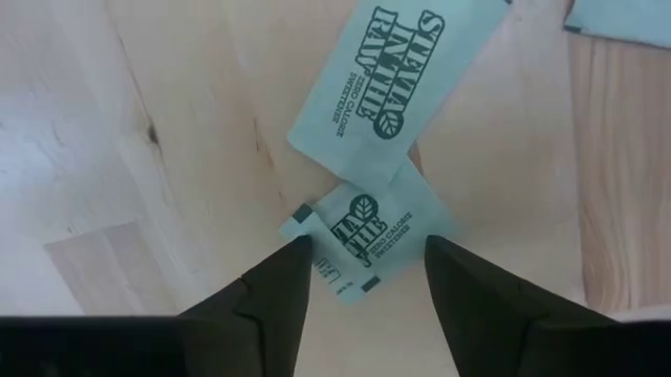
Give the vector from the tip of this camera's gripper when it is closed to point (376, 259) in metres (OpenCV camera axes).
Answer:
(0.002, 0.004, 0.004)

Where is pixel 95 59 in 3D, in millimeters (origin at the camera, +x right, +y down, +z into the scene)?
(-68, -37, 95)

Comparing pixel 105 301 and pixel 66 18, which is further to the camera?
pixel 105 301

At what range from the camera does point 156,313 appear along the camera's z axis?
0.12 metres

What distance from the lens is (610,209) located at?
0.336 ft

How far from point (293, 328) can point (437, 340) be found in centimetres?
6.7

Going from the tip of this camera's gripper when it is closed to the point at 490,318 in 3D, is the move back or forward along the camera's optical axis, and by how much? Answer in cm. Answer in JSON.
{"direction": "back", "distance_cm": 3.8}

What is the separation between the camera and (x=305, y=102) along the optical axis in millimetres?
97

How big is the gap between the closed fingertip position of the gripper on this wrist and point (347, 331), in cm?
3.7

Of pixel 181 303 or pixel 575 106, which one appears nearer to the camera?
pixel 575 106

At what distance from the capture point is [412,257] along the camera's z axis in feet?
0.37

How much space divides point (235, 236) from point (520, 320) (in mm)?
83

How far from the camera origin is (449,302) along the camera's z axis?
91 millimetres

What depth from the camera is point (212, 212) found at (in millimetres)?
108

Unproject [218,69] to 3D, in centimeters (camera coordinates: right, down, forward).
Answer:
(-3.3, -3.3, 9.5)

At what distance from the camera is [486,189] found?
4.02 inches

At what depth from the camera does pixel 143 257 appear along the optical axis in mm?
114

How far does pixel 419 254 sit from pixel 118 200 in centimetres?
9.7

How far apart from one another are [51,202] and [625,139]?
17.4 centimetres

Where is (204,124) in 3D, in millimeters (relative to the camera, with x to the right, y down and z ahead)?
(-39, -19, 100)

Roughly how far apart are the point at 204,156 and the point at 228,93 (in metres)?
0.02

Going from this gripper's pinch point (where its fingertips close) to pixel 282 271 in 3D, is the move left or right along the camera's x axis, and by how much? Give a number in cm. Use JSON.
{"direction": "left", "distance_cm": 2.4}

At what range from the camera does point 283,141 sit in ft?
0.33

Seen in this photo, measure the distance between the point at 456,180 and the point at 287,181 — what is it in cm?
5.0

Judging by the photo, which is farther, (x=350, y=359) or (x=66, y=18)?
(x=350, y=359)
